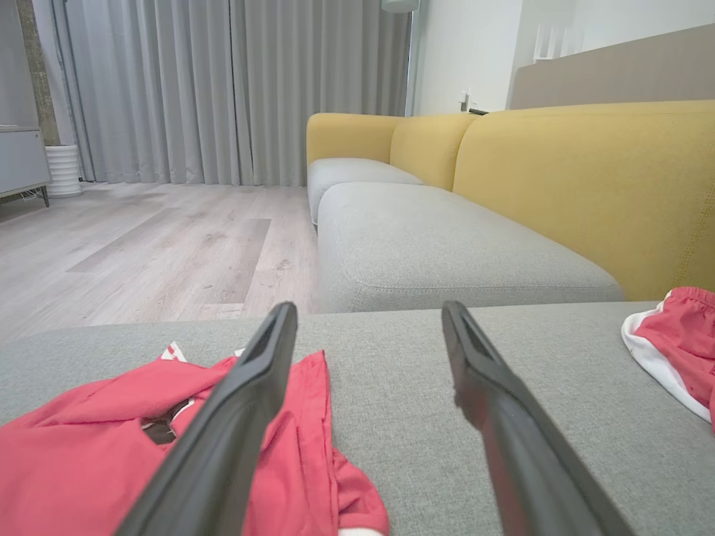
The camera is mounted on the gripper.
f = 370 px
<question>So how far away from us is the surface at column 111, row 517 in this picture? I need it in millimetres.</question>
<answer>153</answer>
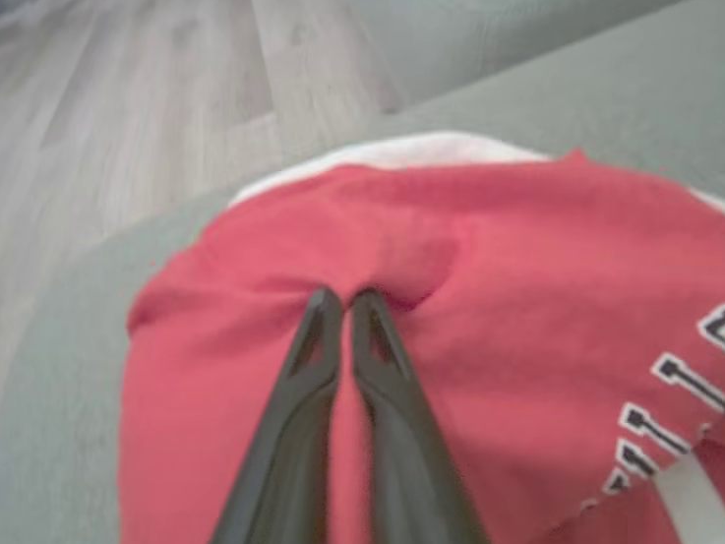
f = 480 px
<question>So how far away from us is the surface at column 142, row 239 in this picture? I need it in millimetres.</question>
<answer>316</answer>
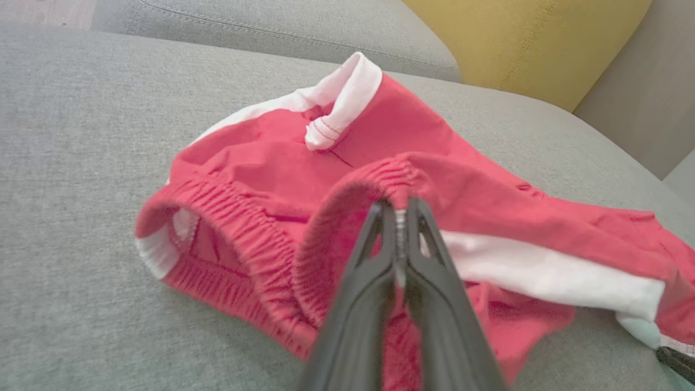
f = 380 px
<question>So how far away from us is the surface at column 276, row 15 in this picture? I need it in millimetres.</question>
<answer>525</answer>
